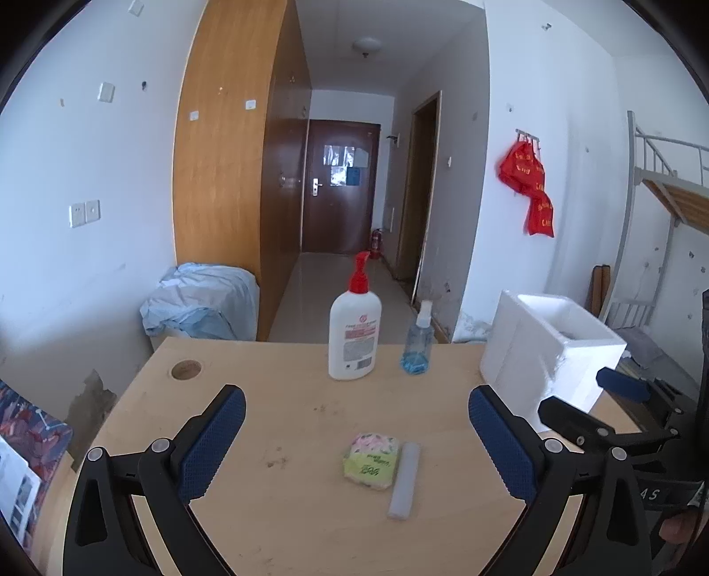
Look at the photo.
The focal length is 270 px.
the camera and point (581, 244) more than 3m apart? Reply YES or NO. NO
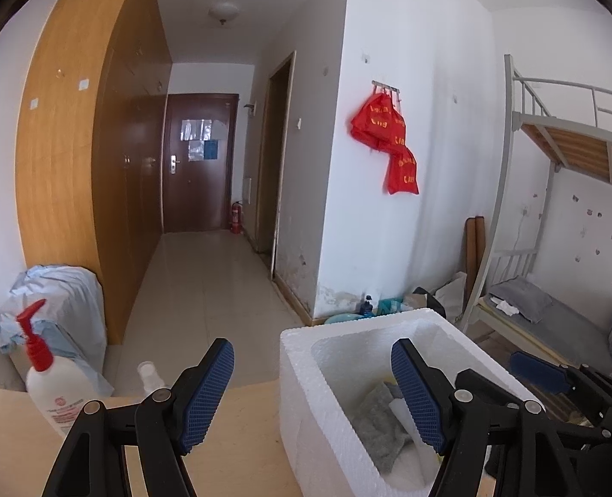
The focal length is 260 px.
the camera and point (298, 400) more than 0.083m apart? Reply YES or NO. YES
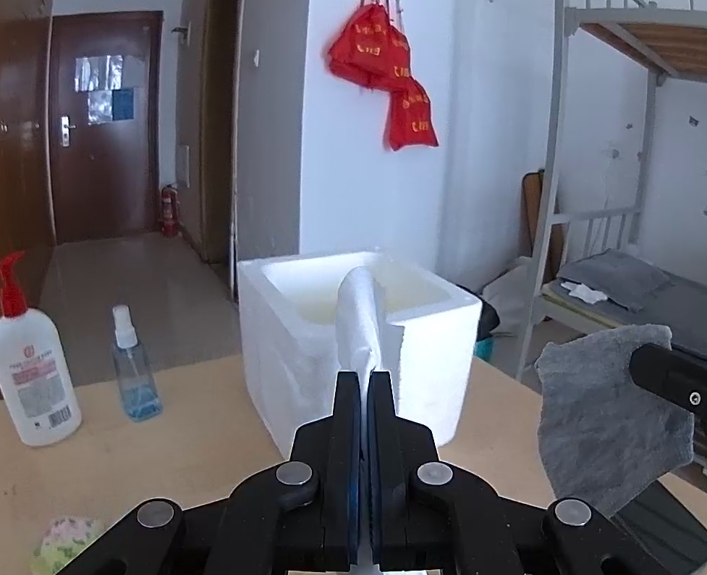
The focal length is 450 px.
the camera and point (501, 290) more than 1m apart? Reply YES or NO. YES
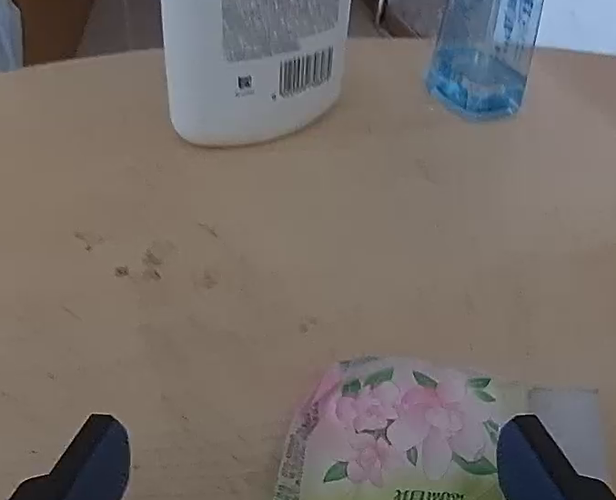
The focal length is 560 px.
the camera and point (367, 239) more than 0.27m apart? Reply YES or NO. NO
